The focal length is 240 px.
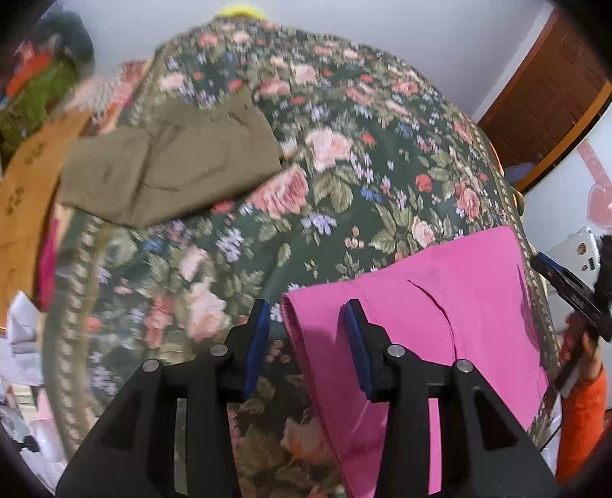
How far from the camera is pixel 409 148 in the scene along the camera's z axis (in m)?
0.267

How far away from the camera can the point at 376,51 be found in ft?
1.379

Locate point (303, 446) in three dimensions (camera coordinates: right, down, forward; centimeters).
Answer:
(-0.2, 11.5, 10.0)

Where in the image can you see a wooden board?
[27, 199]

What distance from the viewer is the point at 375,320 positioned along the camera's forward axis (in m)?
0.125

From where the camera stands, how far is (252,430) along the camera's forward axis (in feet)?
0.339

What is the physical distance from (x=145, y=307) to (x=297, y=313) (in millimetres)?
181

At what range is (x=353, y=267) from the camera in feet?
0.591

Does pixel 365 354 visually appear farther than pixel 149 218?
No

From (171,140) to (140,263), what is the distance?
7.17 inches

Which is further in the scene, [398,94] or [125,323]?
[398,94]

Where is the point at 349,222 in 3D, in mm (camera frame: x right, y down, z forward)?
(35, -21, 195)

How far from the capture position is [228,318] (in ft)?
0.504

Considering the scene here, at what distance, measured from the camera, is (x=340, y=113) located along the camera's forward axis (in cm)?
24.7

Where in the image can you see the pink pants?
[451, 326]

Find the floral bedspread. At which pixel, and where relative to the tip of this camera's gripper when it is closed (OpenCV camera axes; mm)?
(344, 184), offset (35, -94, 82)

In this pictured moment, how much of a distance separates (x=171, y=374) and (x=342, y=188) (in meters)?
0.193

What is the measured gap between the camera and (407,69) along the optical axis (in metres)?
0.390

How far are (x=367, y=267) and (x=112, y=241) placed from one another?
27.2cm

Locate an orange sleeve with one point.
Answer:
(581, 413)
